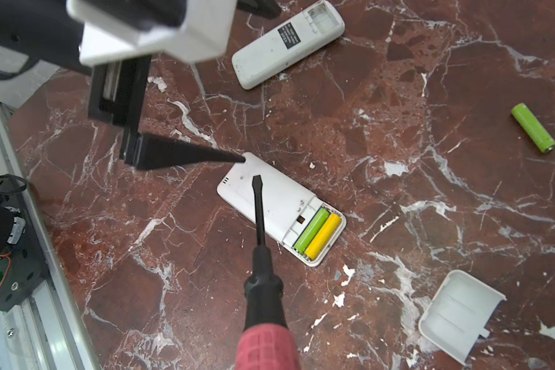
**Need to know the nearer one: the green battery at <523, 114> or the remote at <316, 27>.
[1] the remote [2] the green battery**
2

**Guess how far the yellow battery at <331, 223> is from the lens.
[1] 11 in [2] 8 in**
1

**Longest side of the remote at <316, 27> — how long?
[1] 2 in [2] 5 in [3] 11 in [4] 1 in**
2

